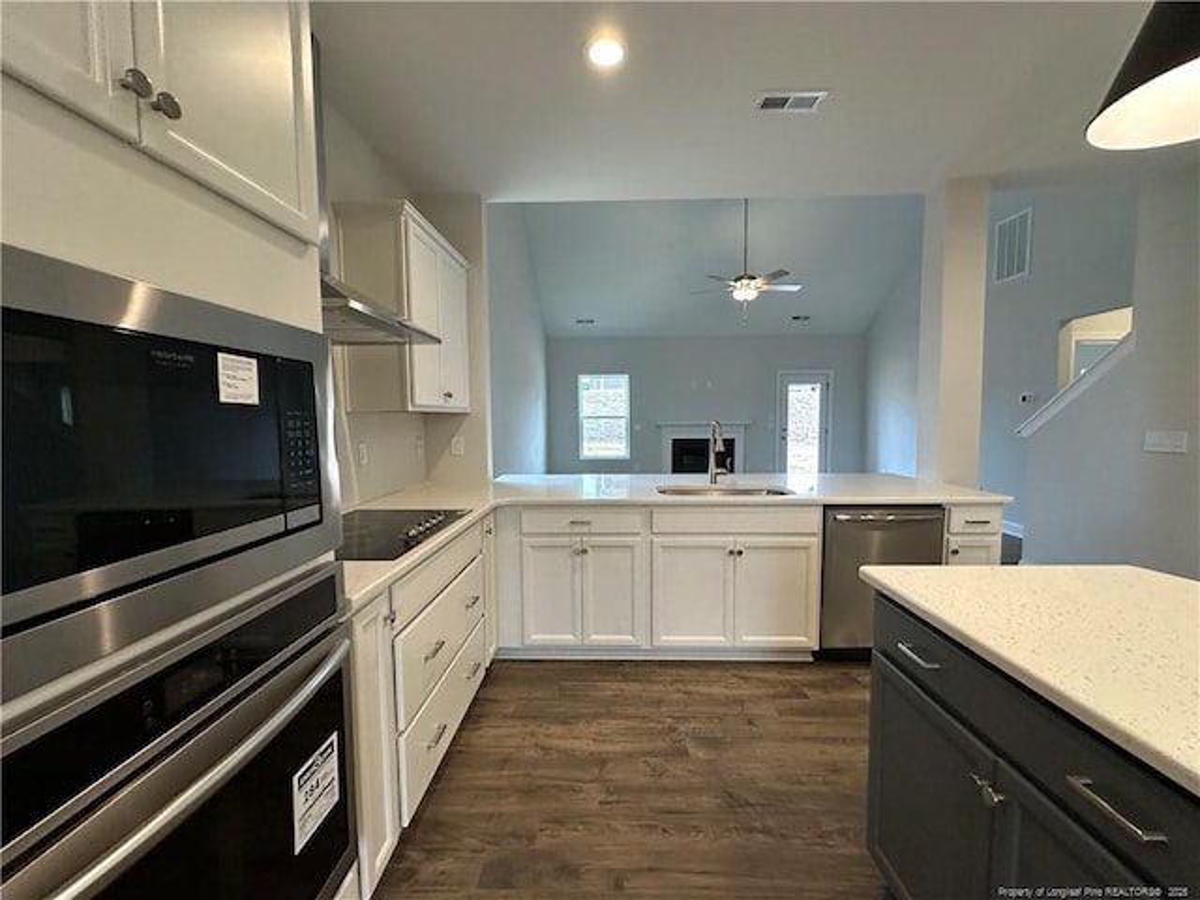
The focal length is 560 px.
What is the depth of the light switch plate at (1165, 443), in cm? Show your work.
Endpoints: (1143, 441), (1188, 443)
Actual span ~ 27.5 cm
Span in pixels = sqrt((1188 - 1143)**2 + (443 - 441)**2) = 45 px
Depth = focal length * actual span / span in pixels = 560 * 27.5 / 45 = 342.2 cm
